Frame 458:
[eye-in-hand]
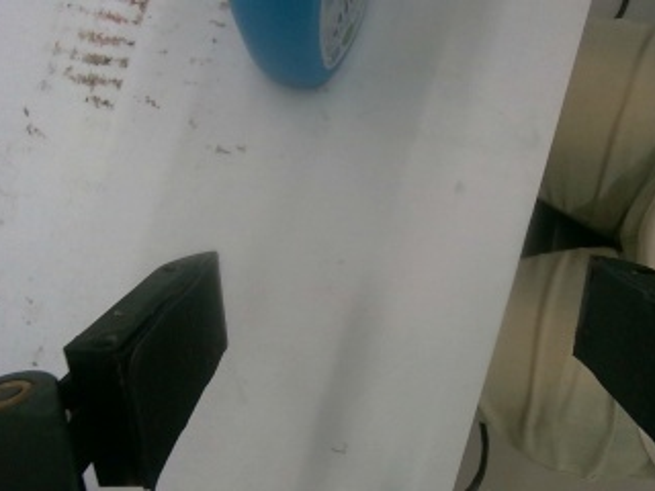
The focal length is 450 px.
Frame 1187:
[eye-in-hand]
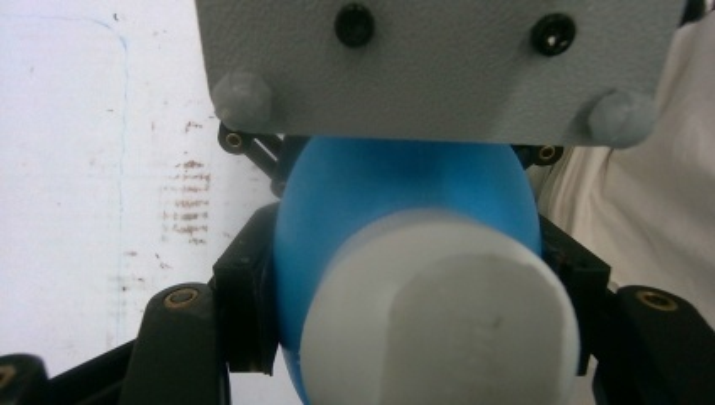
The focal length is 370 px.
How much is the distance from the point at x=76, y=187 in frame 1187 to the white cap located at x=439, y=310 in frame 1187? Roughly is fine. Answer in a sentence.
distance from the point at x=76, y=187 in frame 1187 to the white cap located at x=439, y=310 in frame 1187 is roughly 369 mm

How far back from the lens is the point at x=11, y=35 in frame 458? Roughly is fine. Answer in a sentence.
From where the picture was taken, the point at x=11, y=35 in frame 458 is about 243 mm away.

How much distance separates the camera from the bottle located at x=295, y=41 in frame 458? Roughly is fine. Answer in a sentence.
The z-distance from the camera to the bottle located at x=295, y=41 in frame 458 is 183 mm.

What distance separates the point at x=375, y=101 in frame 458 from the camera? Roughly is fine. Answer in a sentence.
The distance from the camera to the point at x=375, y=101 in frame 458 is 232 mm.

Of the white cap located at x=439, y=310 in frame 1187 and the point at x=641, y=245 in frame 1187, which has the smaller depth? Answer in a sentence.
In the comparison between the white cap located at x=439, y=310 in frame 1187 and the point at x=641, y=245 in frame 1187, the closer to the camera is the white cap located at x=439, y=310 in frame 1187.

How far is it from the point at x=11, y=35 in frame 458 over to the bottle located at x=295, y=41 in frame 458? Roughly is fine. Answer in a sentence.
The point at x=11, y=35 in frame 458 and the bottle located at x=295, y=41 in frame 458 are 166 mm apart.

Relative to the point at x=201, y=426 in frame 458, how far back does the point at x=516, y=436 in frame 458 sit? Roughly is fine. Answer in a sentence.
The depth gap between the point at x=201, y=426 in frame 458 and the farther point at x=516, y=436 in frame 458 is 124 mm.

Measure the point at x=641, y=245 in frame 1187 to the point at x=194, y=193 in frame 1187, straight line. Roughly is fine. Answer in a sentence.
As the crow flies, the point at x=641, y=245 in frame 1187 to the point at x=194, y=193 in frame 1187 is 419 mm.

